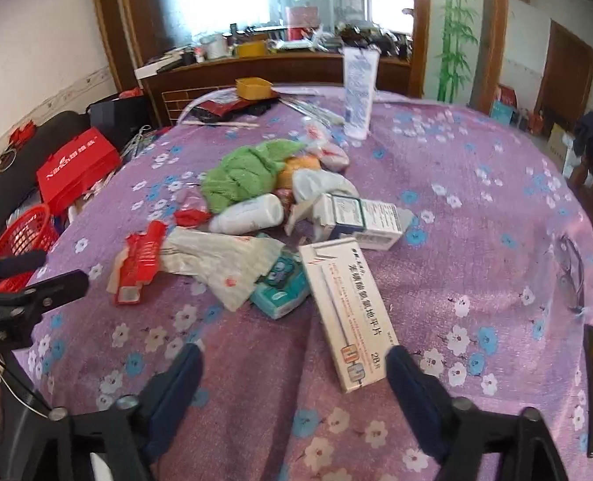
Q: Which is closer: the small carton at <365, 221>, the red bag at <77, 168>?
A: The small carton.
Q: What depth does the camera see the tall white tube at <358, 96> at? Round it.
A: Approximately 39 cm.
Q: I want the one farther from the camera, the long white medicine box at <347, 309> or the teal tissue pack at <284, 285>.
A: The teal tissue pack.
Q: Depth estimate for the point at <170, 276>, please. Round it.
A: Approximately 26 cm.
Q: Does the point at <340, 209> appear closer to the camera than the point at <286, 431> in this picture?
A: Nope.
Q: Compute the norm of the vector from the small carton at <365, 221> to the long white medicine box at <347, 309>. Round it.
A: Approximately 8 cm.
